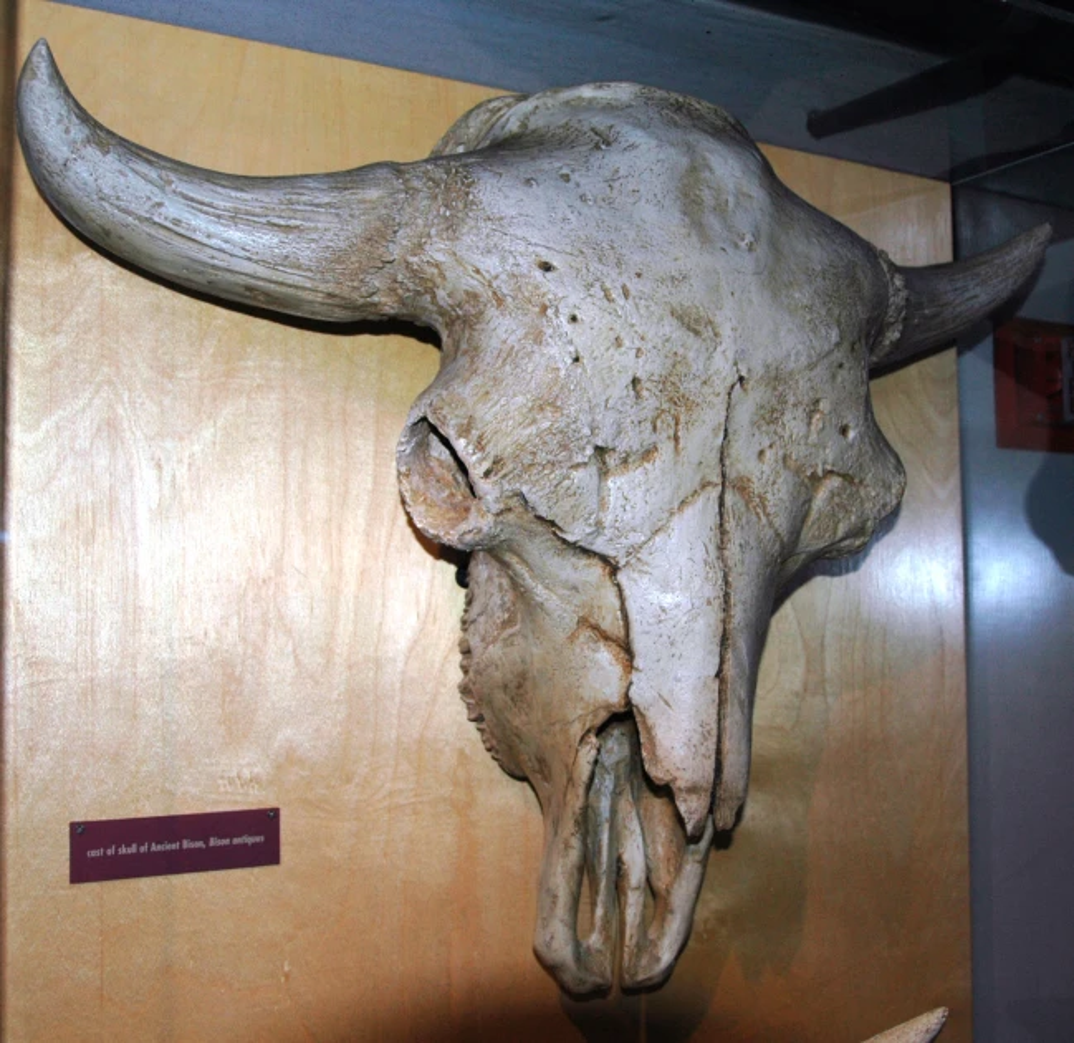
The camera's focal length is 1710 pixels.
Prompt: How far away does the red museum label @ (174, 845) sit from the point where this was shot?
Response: I'd estimate 117.5 cm.

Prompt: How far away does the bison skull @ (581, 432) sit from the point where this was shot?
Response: I'd estimate 106.2 cm.

